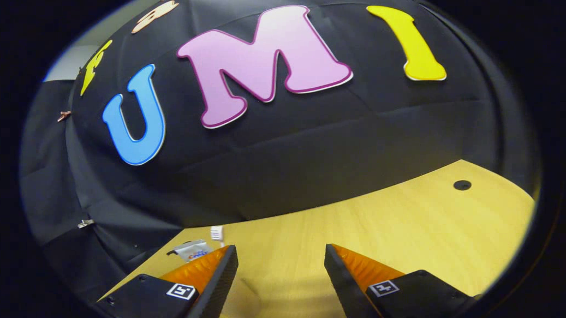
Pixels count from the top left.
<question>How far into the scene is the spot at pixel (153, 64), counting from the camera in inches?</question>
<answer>Approximately 12.6 inches.</answer>
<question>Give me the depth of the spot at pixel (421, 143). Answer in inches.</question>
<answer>I'd say 14.1 inches.</answer>
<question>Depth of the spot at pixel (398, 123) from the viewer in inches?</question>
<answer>Its depth is about 13.9 inches.</answer>
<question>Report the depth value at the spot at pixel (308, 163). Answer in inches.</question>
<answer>Depth: 16.5 inches.</answer>
